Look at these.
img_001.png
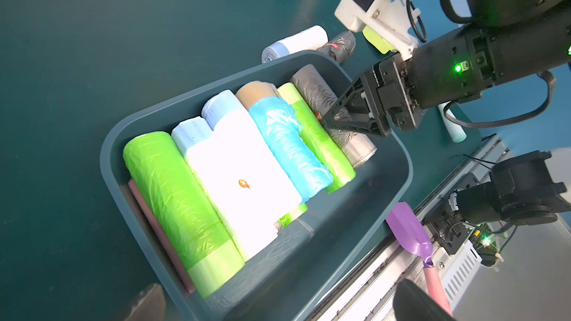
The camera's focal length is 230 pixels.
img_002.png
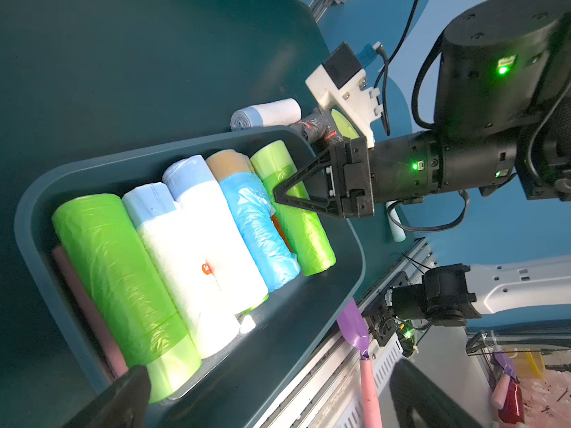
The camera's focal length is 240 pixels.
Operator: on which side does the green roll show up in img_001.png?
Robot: Left
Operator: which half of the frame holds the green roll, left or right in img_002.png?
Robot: Left
